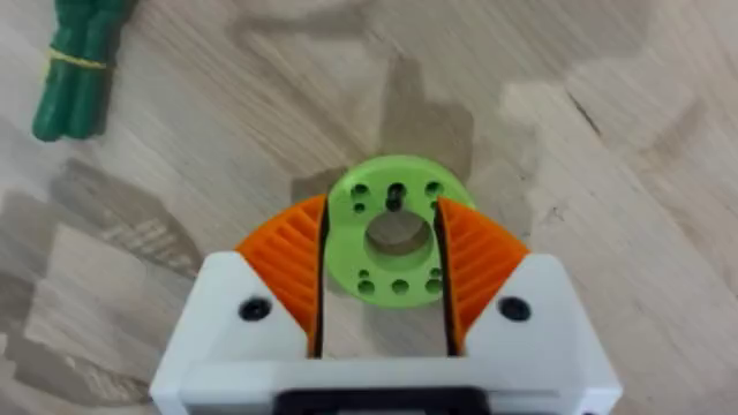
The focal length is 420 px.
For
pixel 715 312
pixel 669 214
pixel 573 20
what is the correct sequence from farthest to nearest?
pixel 715 312 → pixel 669 214 → pixel 573 20

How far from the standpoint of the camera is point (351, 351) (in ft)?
0.912

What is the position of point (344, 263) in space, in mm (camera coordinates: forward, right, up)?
(235, -17, -34)

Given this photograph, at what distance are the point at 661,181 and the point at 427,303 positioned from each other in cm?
15.0

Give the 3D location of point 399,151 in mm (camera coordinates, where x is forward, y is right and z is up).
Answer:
(231, 14, 28)

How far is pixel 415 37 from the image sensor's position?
0.696ft

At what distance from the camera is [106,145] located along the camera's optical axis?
0.773 feet

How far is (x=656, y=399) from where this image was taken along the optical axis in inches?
11.17

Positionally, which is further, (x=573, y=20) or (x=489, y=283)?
(x=573, y=20)

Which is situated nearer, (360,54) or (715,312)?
(360,54)

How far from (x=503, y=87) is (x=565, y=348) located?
0.141 m

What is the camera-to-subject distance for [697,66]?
0.698ft

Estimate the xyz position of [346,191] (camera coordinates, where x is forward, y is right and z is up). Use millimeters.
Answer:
(220, -14, 5)

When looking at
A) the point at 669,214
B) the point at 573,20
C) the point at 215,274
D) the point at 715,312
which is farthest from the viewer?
the point at 715,312

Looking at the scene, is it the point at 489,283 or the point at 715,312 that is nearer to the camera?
the point at 489,283

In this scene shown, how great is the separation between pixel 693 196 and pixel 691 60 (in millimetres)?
75

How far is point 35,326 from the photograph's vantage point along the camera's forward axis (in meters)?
0.282

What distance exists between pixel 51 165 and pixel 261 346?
0.198 meters

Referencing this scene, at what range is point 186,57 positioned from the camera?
0.716 feet

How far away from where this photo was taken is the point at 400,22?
210 millimetres

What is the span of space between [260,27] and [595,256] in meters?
0.227

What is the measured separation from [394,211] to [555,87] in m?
0.107

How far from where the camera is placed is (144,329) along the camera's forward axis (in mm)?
279
